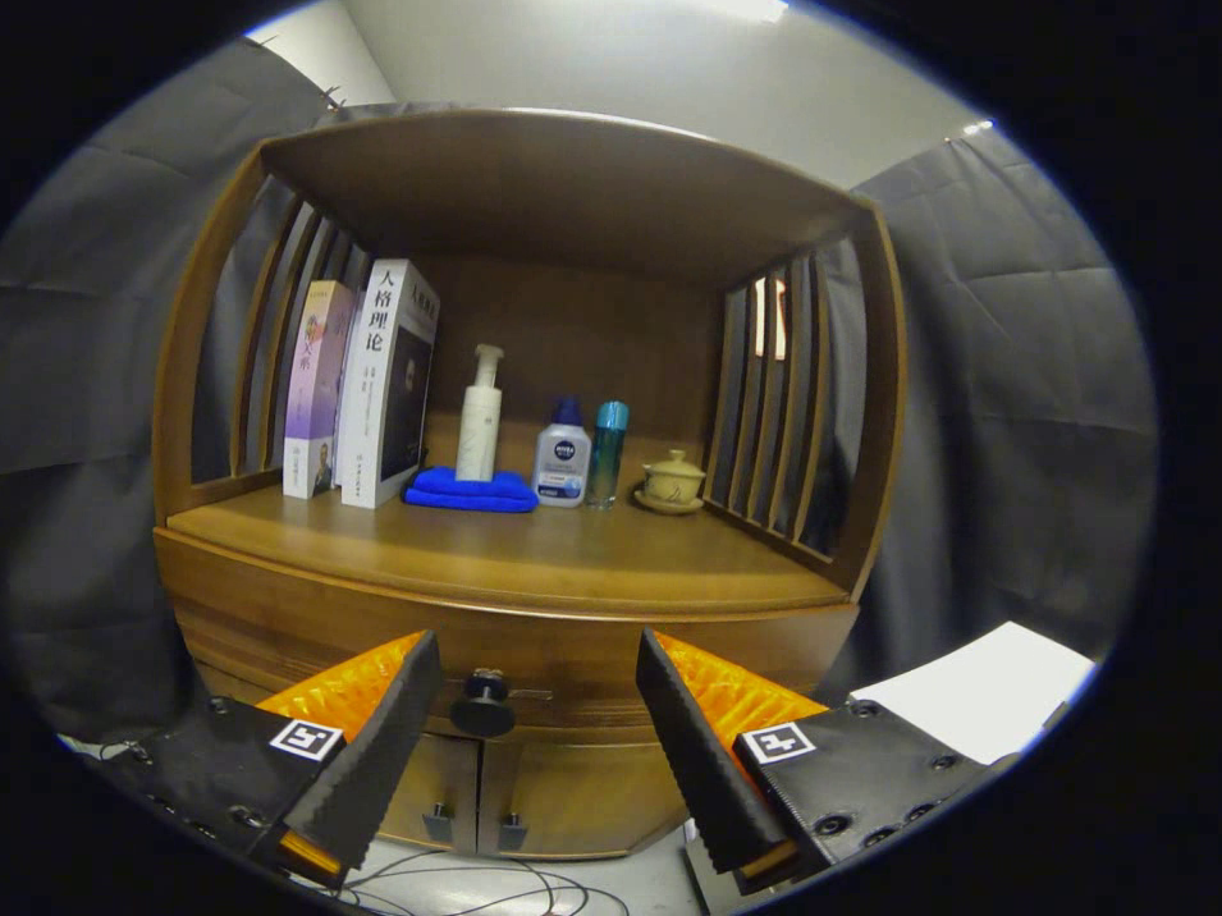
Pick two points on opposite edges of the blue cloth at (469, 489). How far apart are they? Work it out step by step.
Physical size ≈ 12.8 cm
Opposite edges: (410, 485), (535, 494)
Apparent size = √((535 − 410)² + (494 − 485)²) = 125 px
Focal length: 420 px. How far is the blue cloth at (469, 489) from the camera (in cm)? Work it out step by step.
Depth = focal length × physical size ÷ apparent size = 420 × 12.8 ÷ 125 = 43.0 cm
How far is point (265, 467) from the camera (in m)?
0.36
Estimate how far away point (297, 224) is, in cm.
31.5
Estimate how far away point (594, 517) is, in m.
0.45
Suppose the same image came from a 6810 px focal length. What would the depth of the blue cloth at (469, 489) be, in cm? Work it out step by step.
Depth = focal length × physical size ÷ apparent size = 6810 × 12.8 ÷ 125 = 697.3 cm
